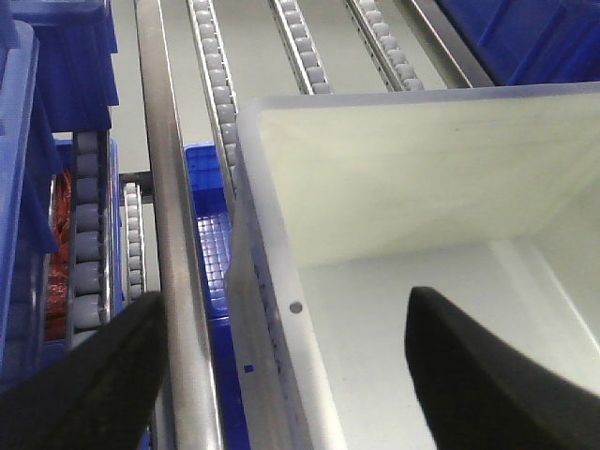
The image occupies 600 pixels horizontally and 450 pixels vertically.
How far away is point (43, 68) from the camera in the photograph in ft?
1.422

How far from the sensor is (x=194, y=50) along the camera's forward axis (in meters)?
0.710

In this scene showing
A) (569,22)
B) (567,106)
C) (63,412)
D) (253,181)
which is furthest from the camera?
(569,22)

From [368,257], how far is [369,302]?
48mm

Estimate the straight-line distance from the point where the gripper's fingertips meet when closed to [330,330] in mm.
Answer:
321

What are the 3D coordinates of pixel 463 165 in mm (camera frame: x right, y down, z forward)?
(147, -32, 389)

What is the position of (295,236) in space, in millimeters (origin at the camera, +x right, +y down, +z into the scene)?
(6, 29, 403)

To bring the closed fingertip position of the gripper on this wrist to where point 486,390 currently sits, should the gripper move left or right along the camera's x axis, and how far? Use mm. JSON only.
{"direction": "right", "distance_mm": 33}

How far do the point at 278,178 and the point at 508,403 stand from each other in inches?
10.66

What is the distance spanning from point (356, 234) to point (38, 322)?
27.7 cm

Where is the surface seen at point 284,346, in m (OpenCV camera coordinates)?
(-0.002, 0.061, 0.197)

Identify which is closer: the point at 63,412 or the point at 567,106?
the point at 63,412

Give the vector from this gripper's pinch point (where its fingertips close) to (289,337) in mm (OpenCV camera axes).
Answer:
(0, 26, 75)

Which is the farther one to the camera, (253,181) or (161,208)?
(161,208)

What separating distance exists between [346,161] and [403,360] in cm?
20.1

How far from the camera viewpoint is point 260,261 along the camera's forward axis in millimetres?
230

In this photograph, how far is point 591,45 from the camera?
53.3 cm

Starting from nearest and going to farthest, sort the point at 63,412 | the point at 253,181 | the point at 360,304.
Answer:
the point at 63,412 < the point at 253,181 < the point at 360,304

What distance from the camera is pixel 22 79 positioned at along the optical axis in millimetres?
331

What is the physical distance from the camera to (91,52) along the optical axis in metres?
0.447

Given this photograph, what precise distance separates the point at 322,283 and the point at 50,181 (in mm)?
277

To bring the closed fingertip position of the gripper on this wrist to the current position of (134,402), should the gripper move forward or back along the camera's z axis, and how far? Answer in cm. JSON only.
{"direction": "back", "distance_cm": 2.6}

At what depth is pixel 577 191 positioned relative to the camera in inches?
18.43

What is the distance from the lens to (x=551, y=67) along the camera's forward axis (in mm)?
596

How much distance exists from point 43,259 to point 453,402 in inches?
15.23

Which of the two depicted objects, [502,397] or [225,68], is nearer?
[502,397]

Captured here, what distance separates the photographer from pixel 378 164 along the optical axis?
356 mm
